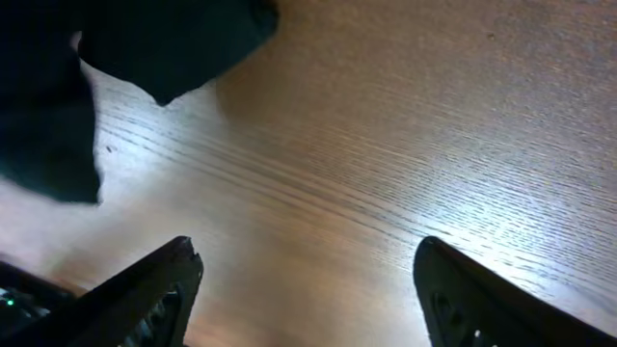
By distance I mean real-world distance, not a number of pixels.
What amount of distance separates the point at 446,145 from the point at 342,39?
3.62 inches

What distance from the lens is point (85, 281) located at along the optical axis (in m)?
0.437

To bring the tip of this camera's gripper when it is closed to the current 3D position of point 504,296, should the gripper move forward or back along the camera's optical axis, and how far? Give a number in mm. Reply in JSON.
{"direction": "back", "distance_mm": 35}

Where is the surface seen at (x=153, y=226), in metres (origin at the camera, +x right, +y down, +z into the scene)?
(-0.160, 0.056, 0.328)

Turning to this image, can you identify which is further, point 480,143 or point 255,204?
point 255,204

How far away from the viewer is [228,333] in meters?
0.388

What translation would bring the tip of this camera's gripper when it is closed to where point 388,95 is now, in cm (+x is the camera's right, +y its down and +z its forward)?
(5.2, -8.2, 9.8)

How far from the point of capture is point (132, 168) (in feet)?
0.964

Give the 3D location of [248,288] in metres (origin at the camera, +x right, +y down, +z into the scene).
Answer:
(-0.061, 0.123, 0.331)

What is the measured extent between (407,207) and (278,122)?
11.2 cm

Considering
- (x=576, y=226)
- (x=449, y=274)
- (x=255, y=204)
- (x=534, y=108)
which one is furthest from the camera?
(x=255, y=204)

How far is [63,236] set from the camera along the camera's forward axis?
1.291 ft

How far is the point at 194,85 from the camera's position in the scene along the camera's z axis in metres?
0.220

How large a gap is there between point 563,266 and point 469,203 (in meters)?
0.079

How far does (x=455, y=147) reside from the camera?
19.6 cm

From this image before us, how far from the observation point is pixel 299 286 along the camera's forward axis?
0.305 metres

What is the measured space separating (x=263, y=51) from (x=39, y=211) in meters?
0.373

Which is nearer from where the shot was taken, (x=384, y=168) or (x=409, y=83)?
(x=409, y=83)

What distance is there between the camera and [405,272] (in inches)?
10.11

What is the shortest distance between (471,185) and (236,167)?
17.4cm

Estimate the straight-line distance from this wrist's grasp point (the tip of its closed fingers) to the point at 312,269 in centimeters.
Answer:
20.0

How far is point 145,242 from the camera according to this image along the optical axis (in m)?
0.346

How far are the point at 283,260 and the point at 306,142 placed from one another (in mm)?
126

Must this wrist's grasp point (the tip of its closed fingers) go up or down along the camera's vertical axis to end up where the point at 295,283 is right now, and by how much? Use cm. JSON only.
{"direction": "down", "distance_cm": 7.4}

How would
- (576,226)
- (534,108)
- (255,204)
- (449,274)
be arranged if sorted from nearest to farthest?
1. (449,274)
2. (534,108)
3. (576,226)
4. (255,204)

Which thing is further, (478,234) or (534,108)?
(478,234)

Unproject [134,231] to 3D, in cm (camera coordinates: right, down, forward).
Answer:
(-18.9, 6.5, 34.3)
